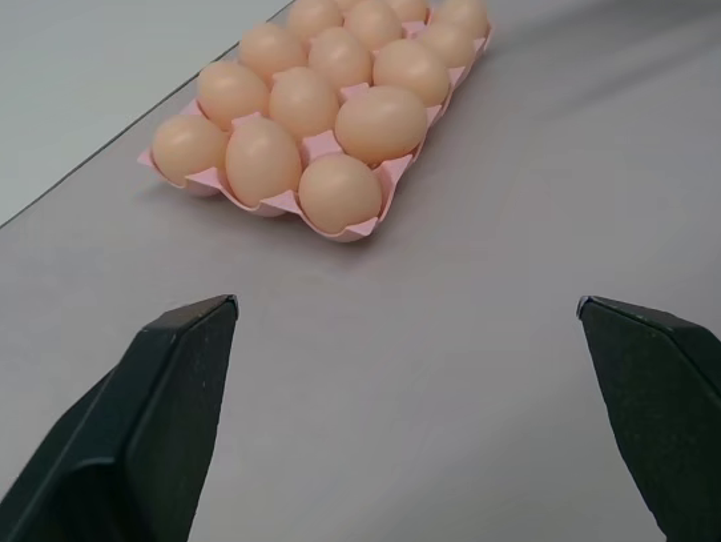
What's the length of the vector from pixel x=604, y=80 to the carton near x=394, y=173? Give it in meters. 0.192 meters
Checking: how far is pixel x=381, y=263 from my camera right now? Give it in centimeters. 25.9 centimeters
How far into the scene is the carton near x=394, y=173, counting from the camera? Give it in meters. 0.260 meters
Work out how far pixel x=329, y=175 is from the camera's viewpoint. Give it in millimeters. 250 millimeters
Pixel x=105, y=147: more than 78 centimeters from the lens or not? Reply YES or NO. NO
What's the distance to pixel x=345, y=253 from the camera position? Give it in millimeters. 264 millimeters
